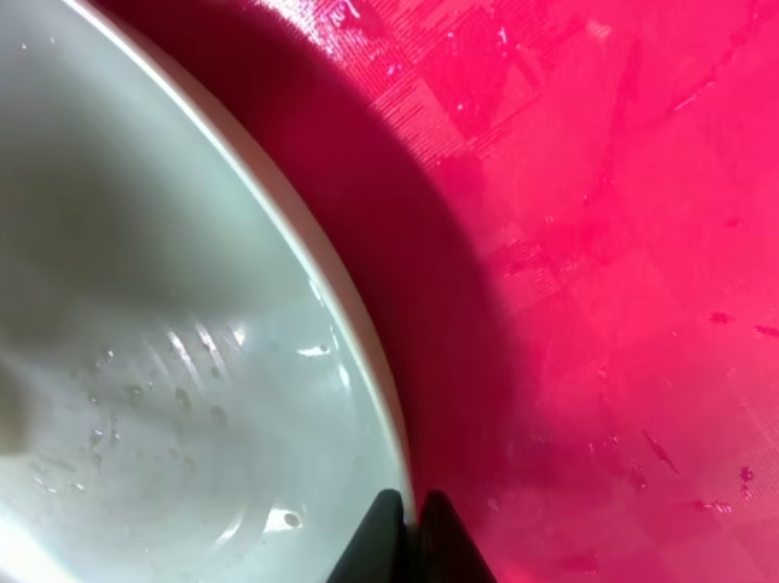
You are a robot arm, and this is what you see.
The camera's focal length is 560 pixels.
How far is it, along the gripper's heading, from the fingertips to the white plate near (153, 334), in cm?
Looks like 2.1 cm.

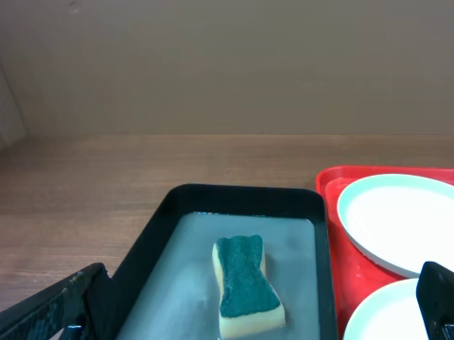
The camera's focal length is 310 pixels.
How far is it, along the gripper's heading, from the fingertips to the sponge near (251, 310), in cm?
Looks like 9.9 cm.

